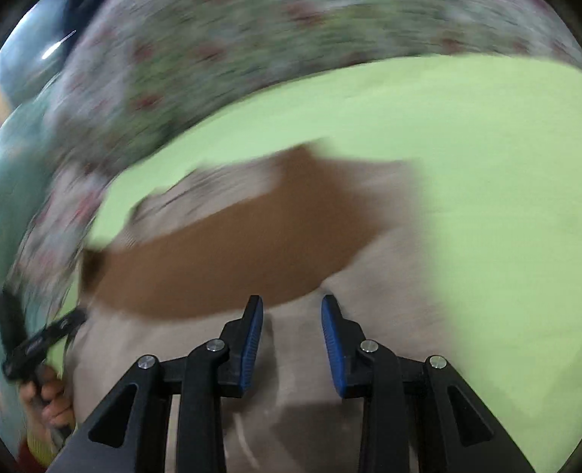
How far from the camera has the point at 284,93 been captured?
10.44 inches

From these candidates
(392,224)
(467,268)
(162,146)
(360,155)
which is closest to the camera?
(467,268)

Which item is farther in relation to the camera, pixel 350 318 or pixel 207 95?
pixel 207 95

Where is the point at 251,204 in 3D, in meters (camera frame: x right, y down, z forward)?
(-0.031, -0.026, 0.182)

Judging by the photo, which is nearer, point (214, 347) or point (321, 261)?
point (214, 347)

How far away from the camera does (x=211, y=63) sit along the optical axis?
259 mm

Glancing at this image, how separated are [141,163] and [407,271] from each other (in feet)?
1.642

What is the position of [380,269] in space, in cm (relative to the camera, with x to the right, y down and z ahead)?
(4.8, 1.7, 11.8)

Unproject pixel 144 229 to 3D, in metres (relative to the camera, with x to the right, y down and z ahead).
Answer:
(-0.183, -0.009, 0.250)

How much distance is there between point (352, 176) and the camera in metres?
0.157

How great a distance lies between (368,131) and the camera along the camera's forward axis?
18.2cm

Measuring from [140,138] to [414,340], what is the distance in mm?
513

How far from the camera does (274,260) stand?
14.9 cm

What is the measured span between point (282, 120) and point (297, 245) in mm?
163

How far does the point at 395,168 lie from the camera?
151 mm

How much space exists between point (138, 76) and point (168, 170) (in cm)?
18.2

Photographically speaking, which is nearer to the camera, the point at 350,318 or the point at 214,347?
the point at 214,347

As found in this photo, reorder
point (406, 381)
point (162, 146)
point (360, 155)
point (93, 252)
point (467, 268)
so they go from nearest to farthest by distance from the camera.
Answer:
point (406, 381)
point (467, 268)
point (360, 155)
point (93, 252)
point (162, 146)

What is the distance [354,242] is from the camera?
13.3 centimetres

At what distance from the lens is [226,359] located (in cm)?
7.1

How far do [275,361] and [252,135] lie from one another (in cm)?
23.0

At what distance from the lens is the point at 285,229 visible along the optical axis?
0.156 m

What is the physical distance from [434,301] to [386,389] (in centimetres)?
6.9
